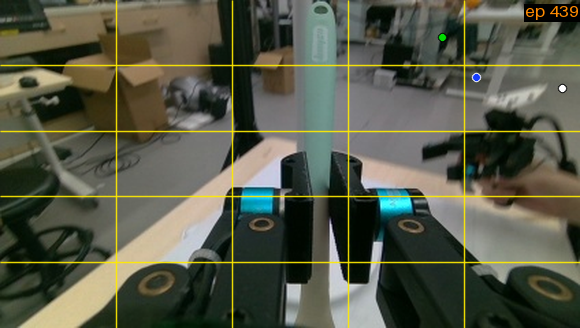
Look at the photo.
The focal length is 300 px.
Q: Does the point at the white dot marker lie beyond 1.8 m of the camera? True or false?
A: True.
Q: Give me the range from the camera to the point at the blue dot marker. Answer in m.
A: Along the camera's viewing axis, the point at the blue dot marker is 3.34 m out.
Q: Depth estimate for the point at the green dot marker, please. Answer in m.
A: The camera is separated from the point at the green dot marker by 3.17 m.
